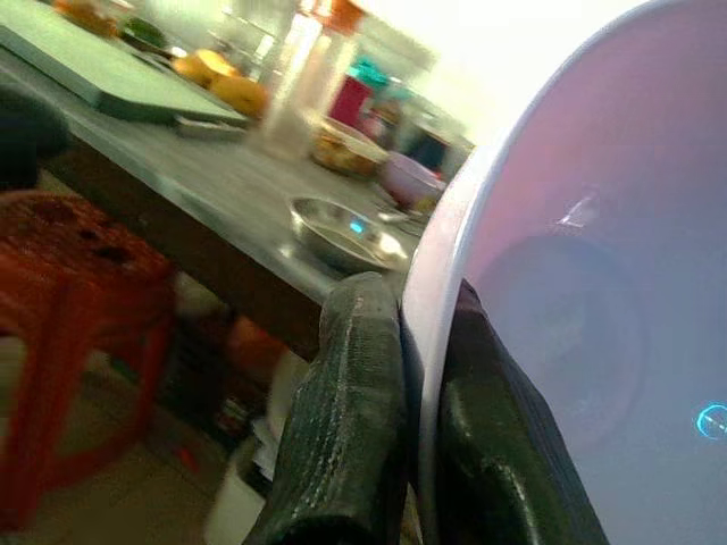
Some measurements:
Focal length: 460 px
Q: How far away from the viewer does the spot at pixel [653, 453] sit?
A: Maybe 138 mm.
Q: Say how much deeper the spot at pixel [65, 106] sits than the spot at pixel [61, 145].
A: My estimate is 363 mm.
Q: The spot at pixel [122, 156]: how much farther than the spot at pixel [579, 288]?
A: That's about 322 mm.
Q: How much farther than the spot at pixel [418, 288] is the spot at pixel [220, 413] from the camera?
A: That's about 1021 mm.
